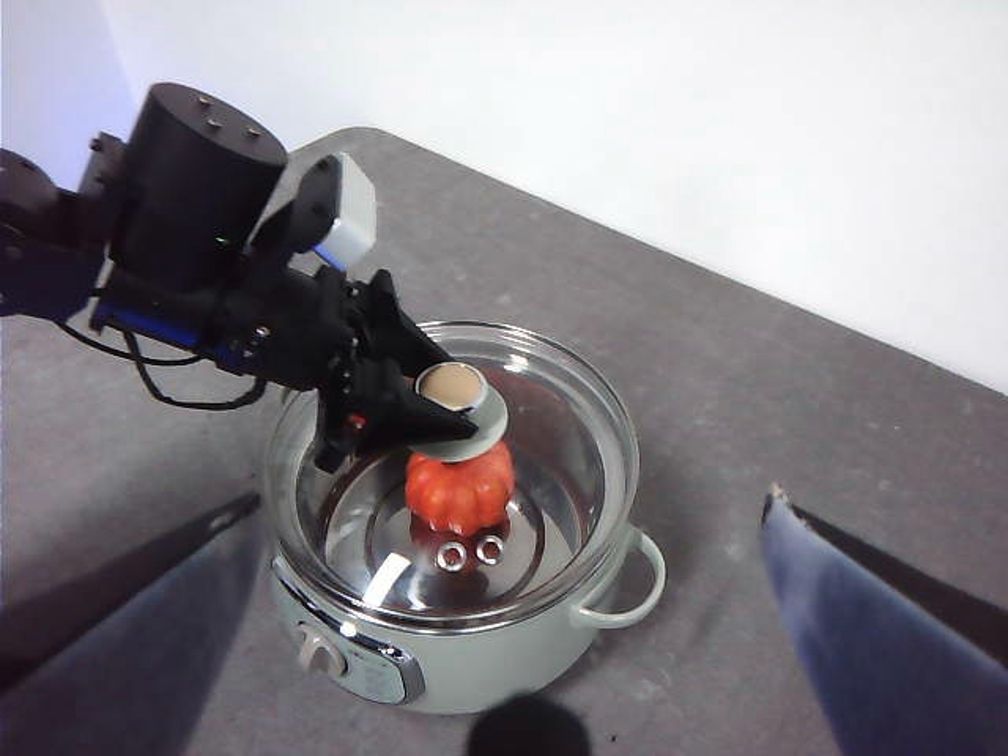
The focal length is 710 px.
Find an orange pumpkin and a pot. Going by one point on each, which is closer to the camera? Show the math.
Orange pumpkin: pixel (460, 490), depth ≈ 49.3 cm
Pot: pixel (520, 663), depth ≈ 43.1 cm
Depths: 43.1 < 49.3
Closer to the camera: pot
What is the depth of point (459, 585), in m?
0.52
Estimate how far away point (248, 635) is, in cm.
52.1
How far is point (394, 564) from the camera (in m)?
0.54
